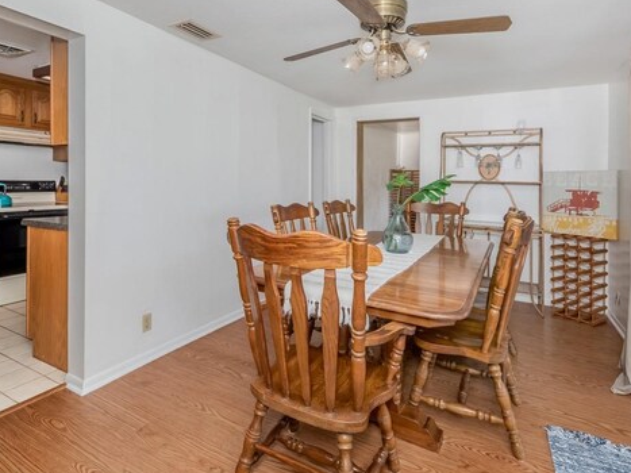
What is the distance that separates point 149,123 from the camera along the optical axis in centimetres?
268

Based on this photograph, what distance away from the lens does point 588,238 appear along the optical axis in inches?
146

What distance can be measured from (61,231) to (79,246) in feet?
1.05

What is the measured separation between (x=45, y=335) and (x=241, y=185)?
1.79m

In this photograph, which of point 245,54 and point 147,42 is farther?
point 245,54

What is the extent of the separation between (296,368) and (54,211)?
11.7ft

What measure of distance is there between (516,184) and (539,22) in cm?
205

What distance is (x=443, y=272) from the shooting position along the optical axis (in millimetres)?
2129

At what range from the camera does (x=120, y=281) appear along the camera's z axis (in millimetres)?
2561

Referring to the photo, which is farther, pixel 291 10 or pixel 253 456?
pixel 291 10

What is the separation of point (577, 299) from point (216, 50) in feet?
12.0

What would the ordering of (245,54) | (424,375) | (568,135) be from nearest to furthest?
(424,375) → (245,54) → (568,135)

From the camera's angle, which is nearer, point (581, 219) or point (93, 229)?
point (93, 229)

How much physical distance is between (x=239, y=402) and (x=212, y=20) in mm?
2259

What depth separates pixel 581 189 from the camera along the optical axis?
368cm

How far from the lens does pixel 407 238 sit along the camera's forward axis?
8.46 feet

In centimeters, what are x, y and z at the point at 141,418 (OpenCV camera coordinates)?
(-89, 93, 212)

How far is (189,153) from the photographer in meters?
3.03

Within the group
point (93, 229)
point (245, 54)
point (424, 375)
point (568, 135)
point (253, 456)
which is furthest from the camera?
point (568, 135)

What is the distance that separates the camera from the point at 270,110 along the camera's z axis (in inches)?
155

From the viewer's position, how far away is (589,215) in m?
3.62

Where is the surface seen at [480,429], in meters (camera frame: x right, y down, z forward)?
(0.81, 0.95, 2.03)

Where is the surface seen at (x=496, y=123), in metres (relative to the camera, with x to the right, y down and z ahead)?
(1.87, -1.16, 4.34)
